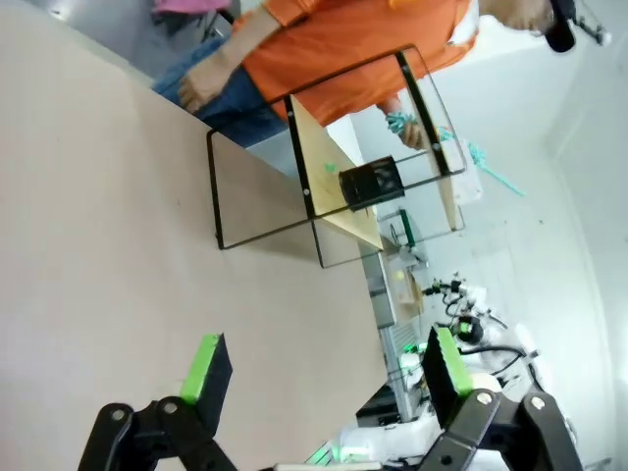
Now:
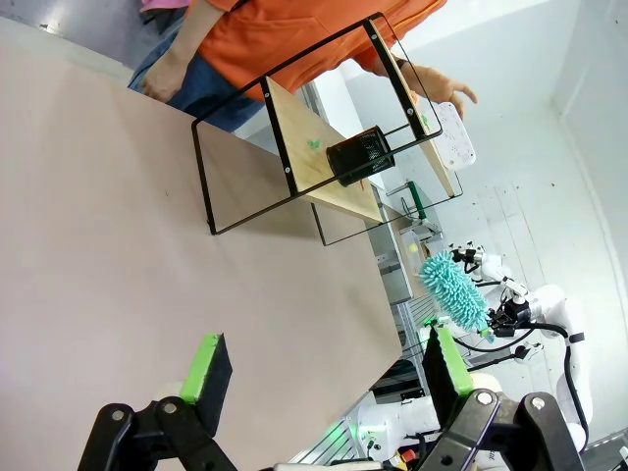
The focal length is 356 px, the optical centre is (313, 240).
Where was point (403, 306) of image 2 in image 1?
[386, 331]
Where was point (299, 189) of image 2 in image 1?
[317, 212]
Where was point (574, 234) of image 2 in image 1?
[559, 271]
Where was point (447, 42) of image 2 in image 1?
[452, 74]
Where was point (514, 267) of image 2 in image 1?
[498, 302]
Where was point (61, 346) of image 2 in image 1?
[64, 355]
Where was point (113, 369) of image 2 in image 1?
[116, 382]
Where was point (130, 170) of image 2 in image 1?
[146, 174]
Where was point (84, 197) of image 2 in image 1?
[98, 198]
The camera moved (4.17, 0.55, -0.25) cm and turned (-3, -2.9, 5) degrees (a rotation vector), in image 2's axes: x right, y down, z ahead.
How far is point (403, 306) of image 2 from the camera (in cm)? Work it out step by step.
Same point in image 1: (386, 331)
Lens distortion: small
Corrected for the turn = (386, 331) rotated by (3, 2.9, -5) degrees = (411, 305)
Disparity in x = 411 - 403 = 8 px, too small to triangulate
Estimated depth ~ 202.5 cm
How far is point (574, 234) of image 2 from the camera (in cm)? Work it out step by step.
Same point in image 1: (559, 271)
Lens distortion: too large to triangulate
Estimated depth ~ 280.2 cm
